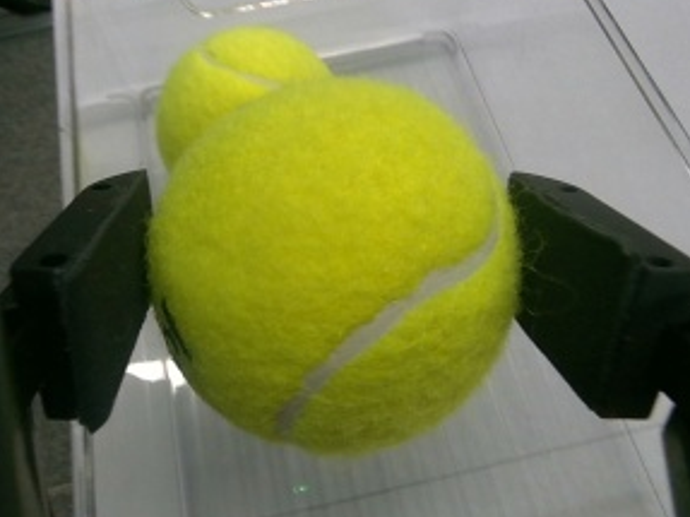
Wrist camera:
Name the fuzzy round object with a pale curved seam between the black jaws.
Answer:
A tennis ball
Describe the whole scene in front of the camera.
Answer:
A black two-jawed gripper is positioned around a fuzzy yellow-green tennis ball with a pale curved seam. A second tennis ball sits behind it, and both are above or in a clear plastic container. A strip of dark grey floor shows at the left.
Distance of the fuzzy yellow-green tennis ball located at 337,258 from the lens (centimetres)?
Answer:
7.5 cm.
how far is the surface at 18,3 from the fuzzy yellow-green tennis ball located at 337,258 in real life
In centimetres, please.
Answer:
137.7 cm.
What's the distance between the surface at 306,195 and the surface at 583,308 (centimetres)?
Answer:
5.0 cm.
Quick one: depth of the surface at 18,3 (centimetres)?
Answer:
109.0 cm.
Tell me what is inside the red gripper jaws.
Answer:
The gripper jaws are black, not red, and a tennis ball is between them.
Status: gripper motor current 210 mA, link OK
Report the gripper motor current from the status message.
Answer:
210 mA
